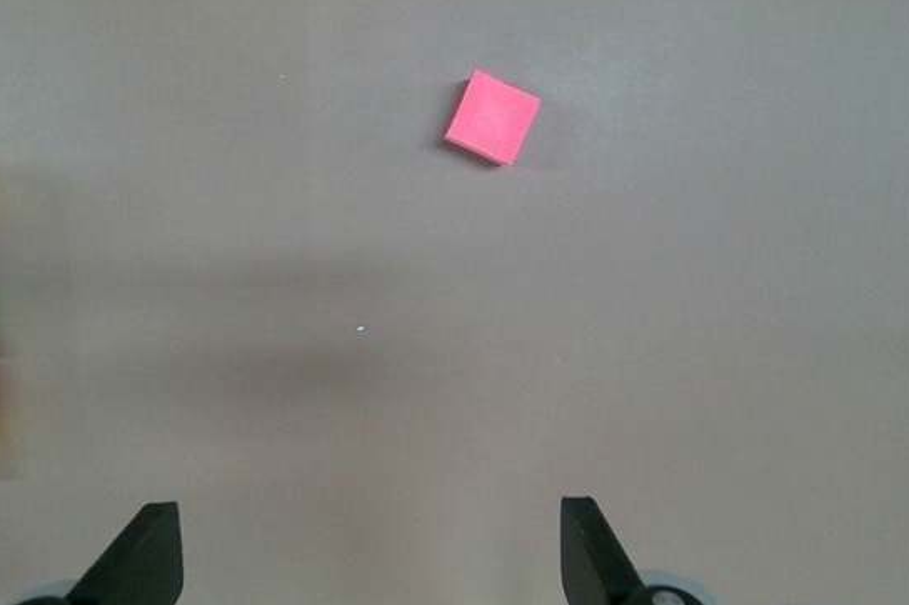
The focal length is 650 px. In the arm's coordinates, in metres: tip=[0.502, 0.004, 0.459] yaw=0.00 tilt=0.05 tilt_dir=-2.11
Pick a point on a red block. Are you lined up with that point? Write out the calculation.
Red block: pixel (494, 115)
Going straight down, the gripper lands at: (409, 263)
Error right in the picture ≈ 0.074 m
Error up in the picture ≈ 0.133 m
Picture right, in the arm's axes = (cos(yaw), sin(yaw)) = (cos(0.00), sin(0.00)) = (1.000, 0.000)
Picture up, in the arm's axes = (-sin(yaw), cos(yaw)) = (0.000, 1.000)
Move = error right × picture right + error up × picture up = 0.074 × (1.000, 0.000) + 0.133 × (0.000, 1.000) = (0.074, 0.133) m
Goal = tip + move = (0.502, 0.004) + (0.074, 0.133) = (0.576, 0.137) m
Length of the move = √(0.074² + 0.133²) = 0.152 m
Lined up (within 0.02 m)? 0.152 ≥ 0.02, so no
